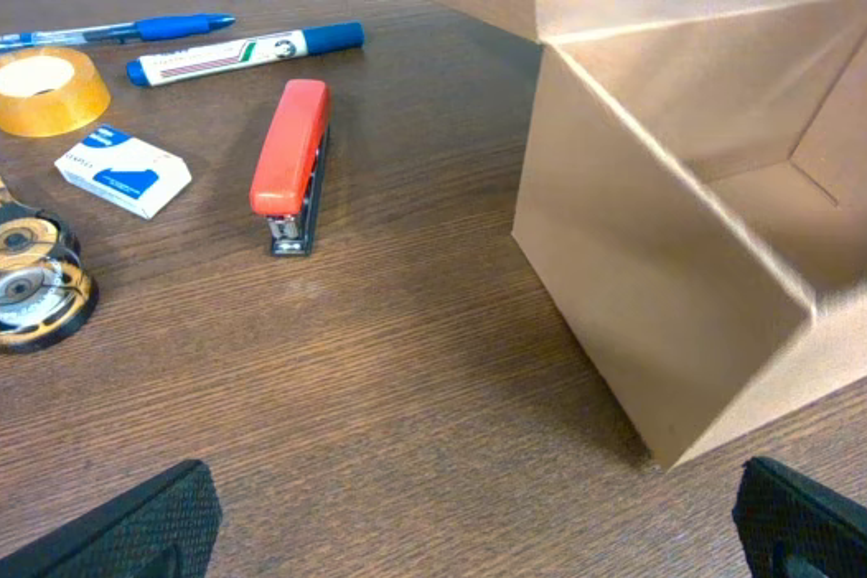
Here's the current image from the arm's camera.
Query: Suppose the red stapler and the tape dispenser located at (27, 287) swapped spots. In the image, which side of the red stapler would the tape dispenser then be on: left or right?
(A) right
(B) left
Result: (A)
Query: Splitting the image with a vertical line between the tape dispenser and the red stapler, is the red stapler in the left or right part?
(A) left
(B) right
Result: (B)
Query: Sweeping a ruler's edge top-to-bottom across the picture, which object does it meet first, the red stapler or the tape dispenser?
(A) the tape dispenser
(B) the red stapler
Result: (B)
